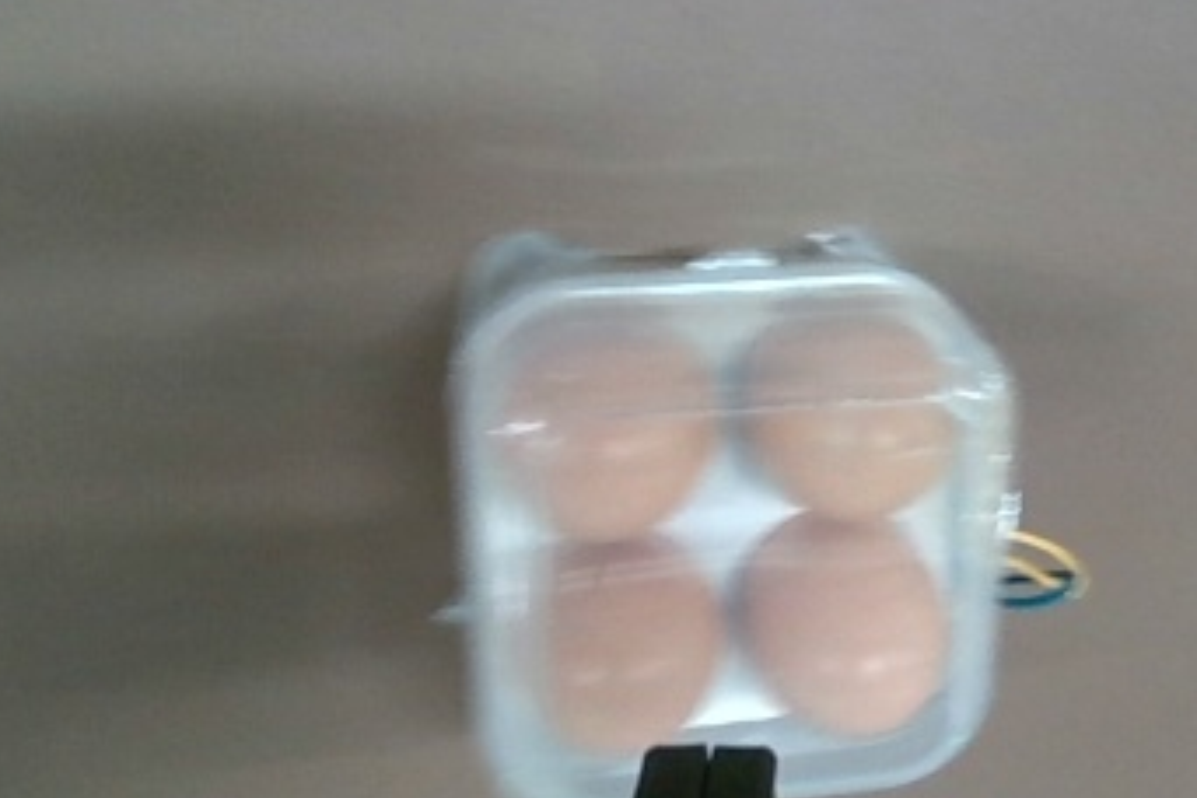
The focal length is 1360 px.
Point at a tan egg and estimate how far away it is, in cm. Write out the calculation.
Position in the image: (848, 421)
Opposite edges: (750, 416), (950, 416)
Size in pixels = 950 − 750 = 200 px
Real size ≈ 3.7 cm
Distance = focal length × real size ÷ size in pixels = 1360 × 3.7 ÷ 200 = 25.2 cm
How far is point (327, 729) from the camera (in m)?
0.298
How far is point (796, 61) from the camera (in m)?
0.285
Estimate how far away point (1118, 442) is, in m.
0.324
